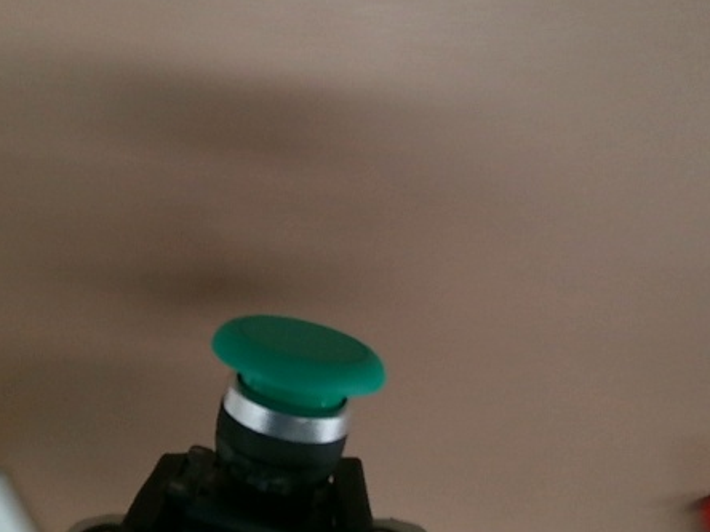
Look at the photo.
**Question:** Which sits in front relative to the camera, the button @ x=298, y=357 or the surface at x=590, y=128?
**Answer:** the button @ x=298, y=357

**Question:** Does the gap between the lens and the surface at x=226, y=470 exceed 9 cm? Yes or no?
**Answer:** yes

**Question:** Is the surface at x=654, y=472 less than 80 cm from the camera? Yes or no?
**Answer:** yes

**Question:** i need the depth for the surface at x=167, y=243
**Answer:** about 35.0 cm

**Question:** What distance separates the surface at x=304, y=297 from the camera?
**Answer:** about 36.8 cm

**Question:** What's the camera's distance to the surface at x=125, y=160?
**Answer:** about 33.1 cm

